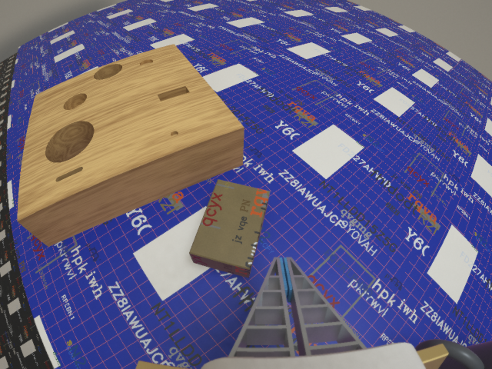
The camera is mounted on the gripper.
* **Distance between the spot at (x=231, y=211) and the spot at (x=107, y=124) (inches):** 5
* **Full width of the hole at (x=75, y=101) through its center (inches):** 1
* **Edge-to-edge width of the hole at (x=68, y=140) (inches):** 2
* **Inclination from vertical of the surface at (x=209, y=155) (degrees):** 0
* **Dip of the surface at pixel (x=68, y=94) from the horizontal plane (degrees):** 1
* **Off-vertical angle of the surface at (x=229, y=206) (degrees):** 90
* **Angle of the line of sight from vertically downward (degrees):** 36
